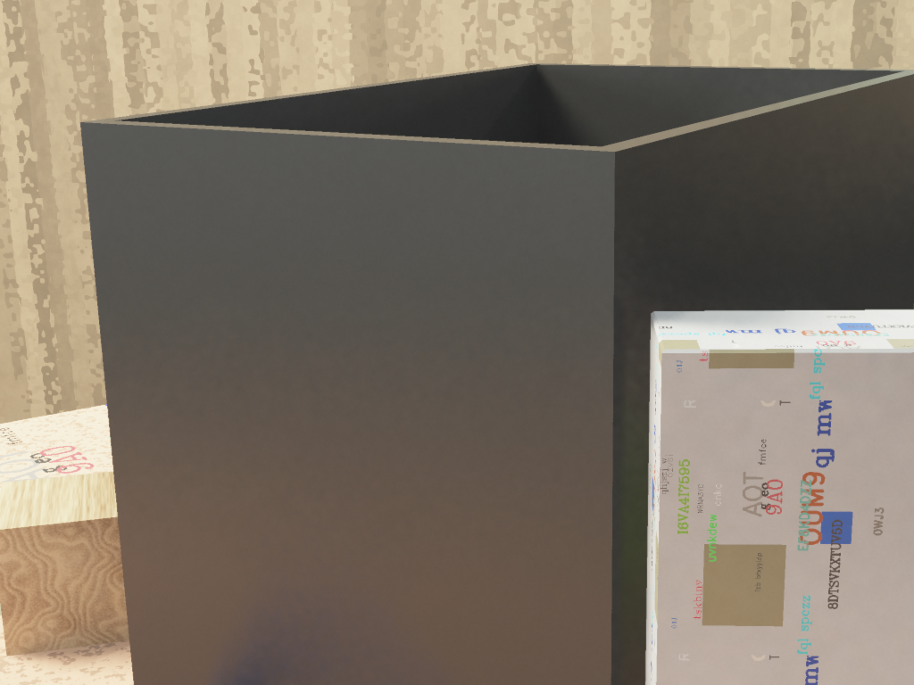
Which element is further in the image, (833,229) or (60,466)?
(60,466)

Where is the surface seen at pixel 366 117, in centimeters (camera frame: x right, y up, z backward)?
(-3.8, 9.5, -57.5)

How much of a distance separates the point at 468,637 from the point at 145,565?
13.9 centimetres

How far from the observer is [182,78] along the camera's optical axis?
3074 millimetres

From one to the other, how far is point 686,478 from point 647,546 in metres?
0.054

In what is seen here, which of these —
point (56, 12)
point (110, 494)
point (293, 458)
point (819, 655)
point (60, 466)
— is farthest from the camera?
point (56, 12)

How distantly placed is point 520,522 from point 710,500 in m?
0.071

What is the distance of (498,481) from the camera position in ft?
1.298

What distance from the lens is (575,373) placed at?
14.66 inches

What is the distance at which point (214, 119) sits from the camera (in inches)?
19.66

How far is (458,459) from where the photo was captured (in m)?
0.402

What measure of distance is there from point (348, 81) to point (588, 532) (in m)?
2.709

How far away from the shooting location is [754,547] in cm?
34.3

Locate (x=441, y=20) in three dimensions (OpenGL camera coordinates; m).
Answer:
(-0.034, 0.692, -2.929)

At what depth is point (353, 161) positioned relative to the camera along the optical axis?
39.8 cm

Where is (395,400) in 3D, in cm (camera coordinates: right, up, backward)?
(-1.8, -1.8, -41.0)

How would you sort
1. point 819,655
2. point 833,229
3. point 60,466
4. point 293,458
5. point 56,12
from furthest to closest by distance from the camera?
point 56,12 > point 60,466 > point 833,229 > point 293,458 > point 819,655

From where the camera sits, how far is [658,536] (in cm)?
34.6

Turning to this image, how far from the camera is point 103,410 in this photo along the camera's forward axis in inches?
34.35

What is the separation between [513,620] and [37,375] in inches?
122.87

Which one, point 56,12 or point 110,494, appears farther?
point 56,12

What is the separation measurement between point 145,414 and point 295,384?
0.238 ft

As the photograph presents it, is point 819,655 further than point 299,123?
No
